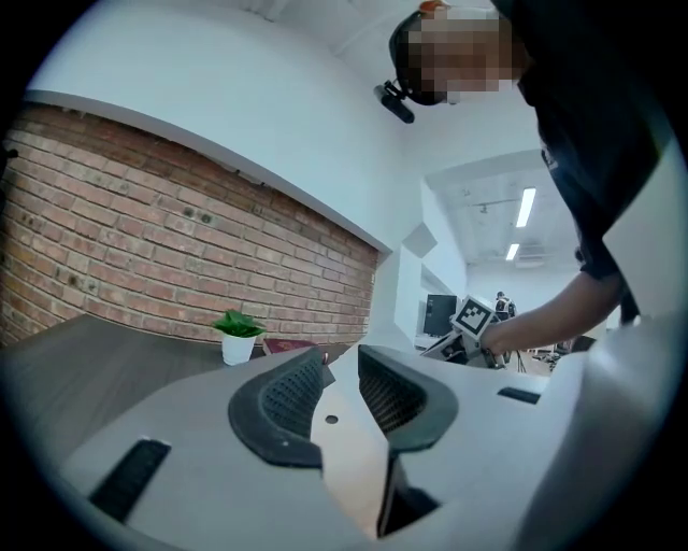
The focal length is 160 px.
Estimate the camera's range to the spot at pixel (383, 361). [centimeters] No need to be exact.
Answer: 9
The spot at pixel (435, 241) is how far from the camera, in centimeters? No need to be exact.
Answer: 127
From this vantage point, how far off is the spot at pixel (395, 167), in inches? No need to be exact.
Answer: 50
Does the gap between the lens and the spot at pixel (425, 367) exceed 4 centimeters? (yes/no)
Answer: yes
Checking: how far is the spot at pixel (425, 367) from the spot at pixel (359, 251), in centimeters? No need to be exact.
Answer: 104
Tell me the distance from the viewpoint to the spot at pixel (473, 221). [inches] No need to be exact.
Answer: 117
